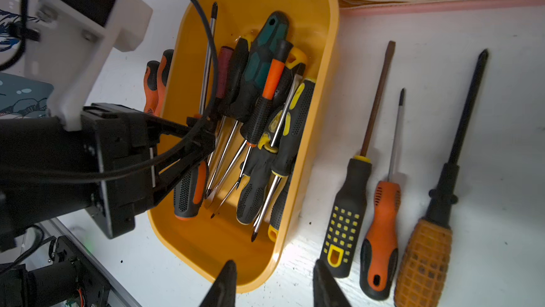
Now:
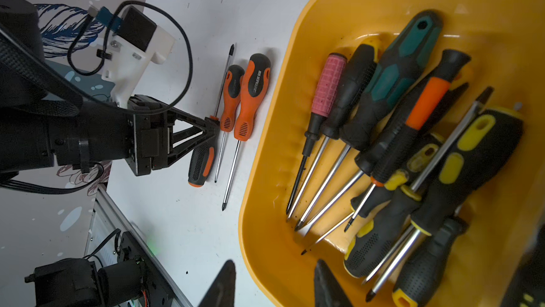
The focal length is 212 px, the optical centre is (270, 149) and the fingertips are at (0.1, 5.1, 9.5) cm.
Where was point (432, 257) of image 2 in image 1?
[285, 193]
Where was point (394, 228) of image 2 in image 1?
[262, 177]
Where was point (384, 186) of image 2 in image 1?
[257, 147]
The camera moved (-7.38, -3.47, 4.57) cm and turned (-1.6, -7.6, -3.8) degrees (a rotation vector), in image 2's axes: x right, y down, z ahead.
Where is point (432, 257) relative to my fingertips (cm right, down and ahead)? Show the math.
Same point in image 1: (285, 193)
Lens distortion: small
With the camera's turn undone = (285, 193) rotated by (1.6, 7.6, 3.8) degrees = (311, 189)
Parallax in x = 311 - 432 = -121 px
Pixels from centre = 311 - 270 = 41 px
Depth = (focal length · move right - pixels from centre · move ahead) / parallax = (212 · (-7.38) - 41 · 4.57) / (-121) = (-1564.56 - 187.37) / (-121) = -1751.93 / (-121) = 14.5 cm
Right of the camera ≈ 11.1 cm
Down from the camera ≈ 6.9 cm
Offset = (right, down, depth) - fingertips = (11.1, 6.9, 14.5) - (0.1, 5.1, 9.5) = (11.0, 1.8, 5.0) cm
Between the fingers? no
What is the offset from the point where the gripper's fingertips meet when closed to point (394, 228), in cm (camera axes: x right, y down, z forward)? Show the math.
Same point in image 1: (262, 177)
Lens distortion: small
With the camera's turn undone = (262, 177) rotated by (1.6, 7.6, 3.8) degrees = (288, 171)
Parallax in x = 288 - 394 = -106 px
Pixels from centre = 288 - 270 = 18 px
Depth = (focal length · move right - pixels from centre · move ahead) / parallax = (212 · (-7.38) - 18 · 4.57) / (-106) = (-1564.56 - 82.26) / (-106) = -1646.82 / (-106) = 15.5 cm
Right of the camera ≈ 9.1 cm
Down from the camera ≈ 5.4 cm
Offset = (right, down, depth) - fingertips = (9.1, 5.4, 15.5) - (0.1, 5.1, 9.5) = (9.0, 0.3, 6.0) cm
Between the fingers? no
